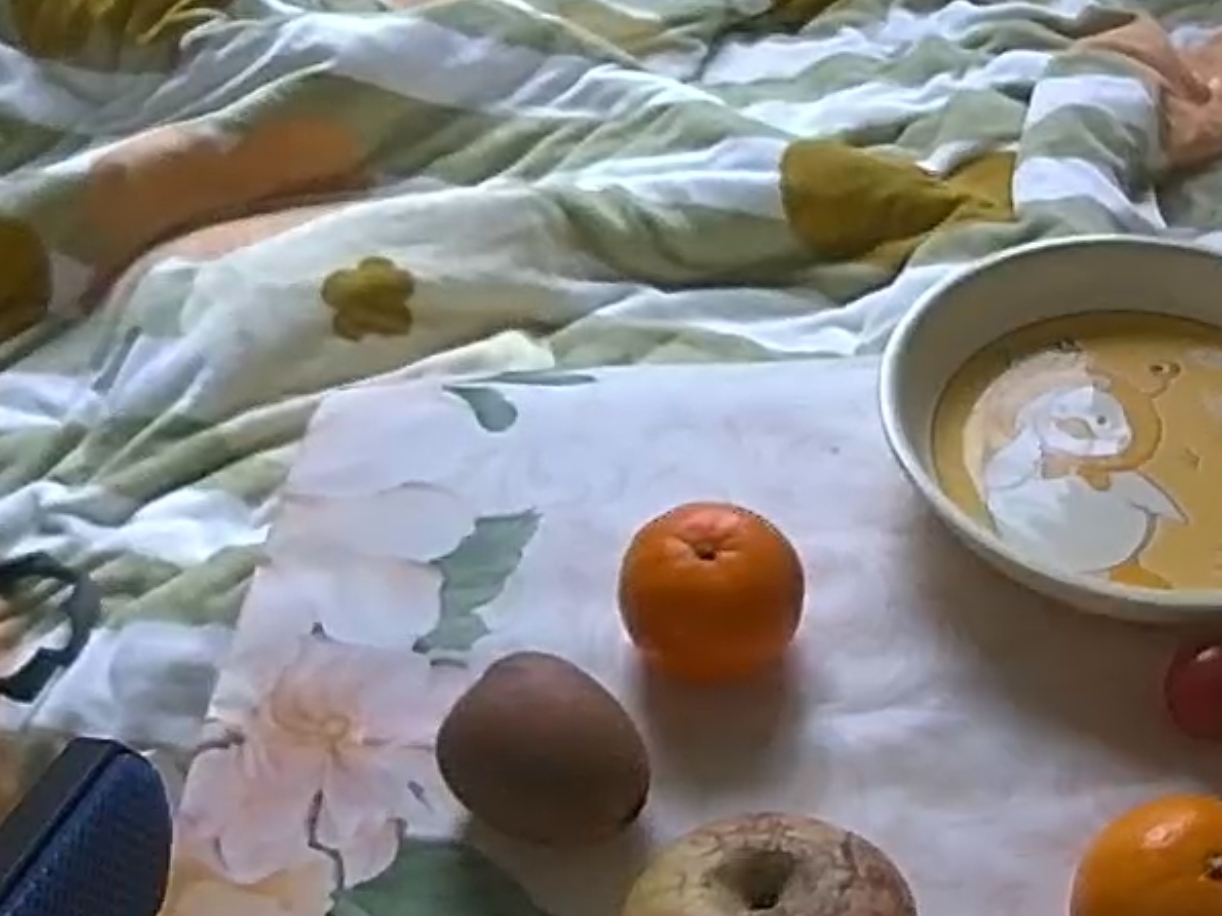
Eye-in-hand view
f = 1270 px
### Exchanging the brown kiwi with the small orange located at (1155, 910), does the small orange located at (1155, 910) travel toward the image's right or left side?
Left

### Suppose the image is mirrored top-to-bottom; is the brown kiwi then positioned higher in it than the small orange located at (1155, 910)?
No

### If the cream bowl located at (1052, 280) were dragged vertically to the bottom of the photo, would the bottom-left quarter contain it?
No

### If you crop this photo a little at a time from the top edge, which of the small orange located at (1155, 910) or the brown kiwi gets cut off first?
The brown kiwi

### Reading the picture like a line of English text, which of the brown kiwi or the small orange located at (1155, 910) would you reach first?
The brown kiwi

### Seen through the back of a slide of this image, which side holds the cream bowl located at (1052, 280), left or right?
Left

